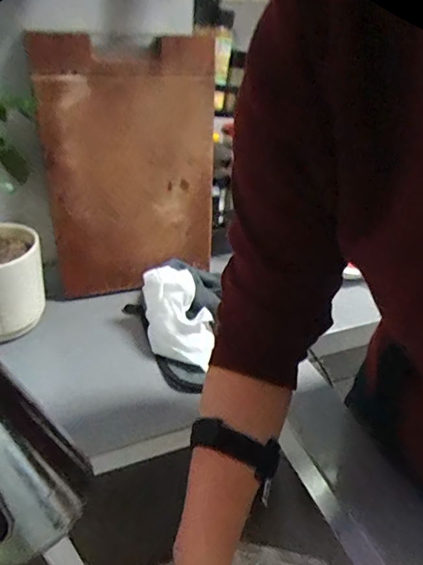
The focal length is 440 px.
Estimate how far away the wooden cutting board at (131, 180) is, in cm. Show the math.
Edges: (84, 34), (84, 296)
Actual size ≈ 37.4 cm
Apparent size = 296 - 34 = 262 px
Distance from the camera = focal length × actual size / apparent size = 440 × 37.4 / 262 = 62.8 cm
